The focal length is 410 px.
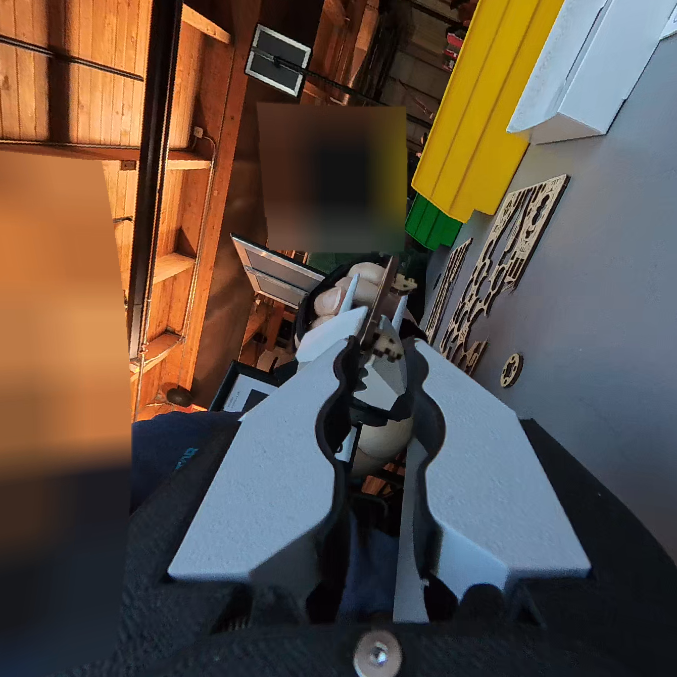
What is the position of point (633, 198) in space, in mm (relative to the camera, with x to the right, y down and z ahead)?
(139, -64, 180)

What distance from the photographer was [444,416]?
91 millimetres

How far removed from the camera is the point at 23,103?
10.541 feet

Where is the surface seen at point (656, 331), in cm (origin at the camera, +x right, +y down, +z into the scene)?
(11.2, -0.2, 12.9)

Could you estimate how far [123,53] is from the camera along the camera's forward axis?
3.876 metres

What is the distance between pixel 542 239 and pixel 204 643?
30.1 centimetres

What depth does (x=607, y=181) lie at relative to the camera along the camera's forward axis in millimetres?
215

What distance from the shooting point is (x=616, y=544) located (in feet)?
0.194

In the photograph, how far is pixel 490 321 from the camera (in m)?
0.324

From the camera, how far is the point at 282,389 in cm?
10.6

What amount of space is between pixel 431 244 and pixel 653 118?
609 millimetres

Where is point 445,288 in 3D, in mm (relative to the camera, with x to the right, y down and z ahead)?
(160, -67, 572)

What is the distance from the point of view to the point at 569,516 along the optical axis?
0.212 feet

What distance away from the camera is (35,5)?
3.063 m

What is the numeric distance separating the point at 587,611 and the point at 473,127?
472mm
